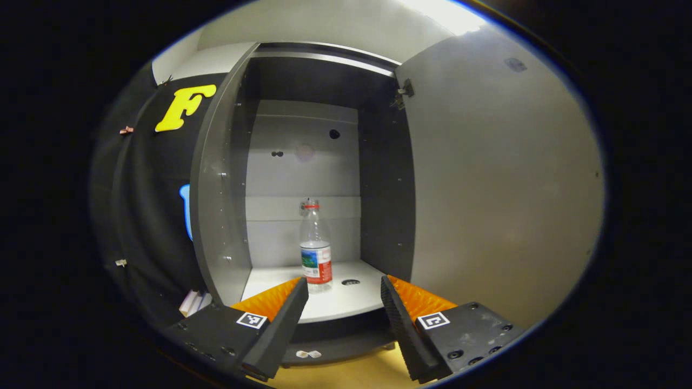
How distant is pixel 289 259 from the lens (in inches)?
19.31

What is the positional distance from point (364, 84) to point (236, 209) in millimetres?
498

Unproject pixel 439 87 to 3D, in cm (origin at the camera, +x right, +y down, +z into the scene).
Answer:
(17.1, -22.5, 21.5)

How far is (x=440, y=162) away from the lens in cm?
25.0

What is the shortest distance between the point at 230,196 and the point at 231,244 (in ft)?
0.364

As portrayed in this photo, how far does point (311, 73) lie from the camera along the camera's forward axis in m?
0.325

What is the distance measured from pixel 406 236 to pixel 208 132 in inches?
16.45

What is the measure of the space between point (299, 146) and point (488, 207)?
1.712 feet

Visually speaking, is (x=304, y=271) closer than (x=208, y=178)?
No

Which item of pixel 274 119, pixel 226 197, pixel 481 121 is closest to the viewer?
pixel 481 121

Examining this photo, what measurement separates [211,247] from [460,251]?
14.54 inches

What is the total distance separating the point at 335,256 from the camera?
1.783ft

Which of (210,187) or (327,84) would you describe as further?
(327,84)

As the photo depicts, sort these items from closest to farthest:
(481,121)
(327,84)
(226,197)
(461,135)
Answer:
(481,121)
(461,135)
(226,197)
(327,84)

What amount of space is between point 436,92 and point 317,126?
1.336ft

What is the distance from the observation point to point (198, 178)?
16.1cm

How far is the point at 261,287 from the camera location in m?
0.334

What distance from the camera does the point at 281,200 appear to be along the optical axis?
1.591ft

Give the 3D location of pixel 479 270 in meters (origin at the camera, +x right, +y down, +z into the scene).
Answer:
(0.192, 0.119, 0.169)

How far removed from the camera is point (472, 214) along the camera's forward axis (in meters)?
0.195

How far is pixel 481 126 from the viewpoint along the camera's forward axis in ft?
0.543

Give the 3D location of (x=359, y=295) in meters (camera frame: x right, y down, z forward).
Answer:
(0.032, 0.248, 0.327)

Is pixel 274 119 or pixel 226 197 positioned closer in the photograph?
pixel 226 197
